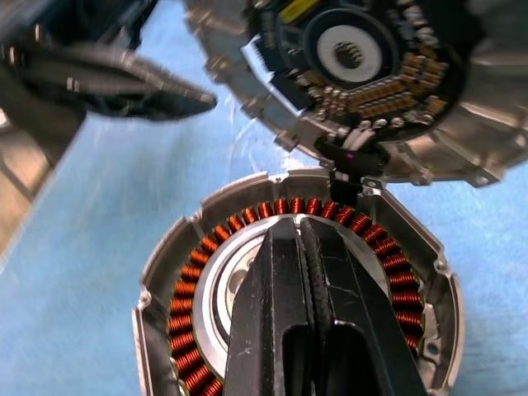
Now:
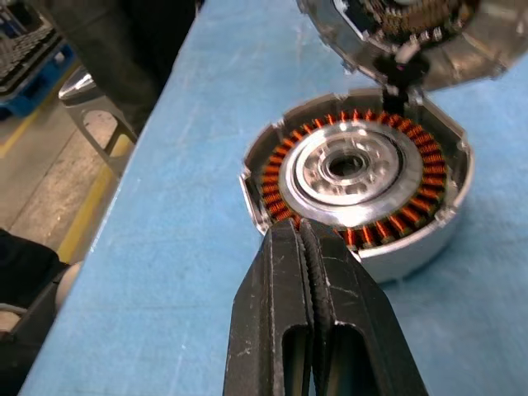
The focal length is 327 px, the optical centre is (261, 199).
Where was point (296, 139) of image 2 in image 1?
[221, 239]
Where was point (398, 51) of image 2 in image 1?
[346, 136]
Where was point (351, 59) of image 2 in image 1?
[286, 138]
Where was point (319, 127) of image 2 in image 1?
[251, 222]
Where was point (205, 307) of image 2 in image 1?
out of view
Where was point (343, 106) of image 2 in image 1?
[281, 192]
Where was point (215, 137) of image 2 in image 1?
[126, 212]
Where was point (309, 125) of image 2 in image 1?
[238, 218]
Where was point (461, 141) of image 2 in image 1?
[439, 259]
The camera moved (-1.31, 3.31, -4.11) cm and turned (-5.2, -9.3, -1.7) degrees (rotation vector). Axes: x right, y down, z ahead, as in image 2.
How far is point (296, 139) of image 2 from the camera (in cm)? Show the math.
Match in image 1: (221, 239)
Lens distortion: small
Without the rotation = (221, 239) rotated by (5.2, 9.3, 1.7) degrees = (274, 208)
Disparity in y = 208 − 139 = 69 px
Pixels from centre = 208 − 199 = 9 px
Depth = (focal length × move down − pixels from centre × move ahead) / disparity = (327 × 3.31 − 9 × (-4.11)) / 69 = (1082.37 − (-36.99)) / 69 = 1119.36 / 69 = 16.2 cm
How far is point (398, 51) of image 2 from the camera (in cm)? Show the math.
Match in image 1: (346, 136)
Lens distortion: small
Without the rotation = (346, 136) rotated by (5.2, 9.3, 1.7) degrees = (411, 103)
Disparity in y = 103 − 51 = 52 px
Pixels from centre = 103 − 199 = -96 px
Depth = (focal length × move down − pixels from centre × move ahead) / disparity = (327 × 3.31 − (-96) × (-4.11)) / 52 = (1082.37 − 394.56) / 52 = 687.81 / 52 = 13.2 cm
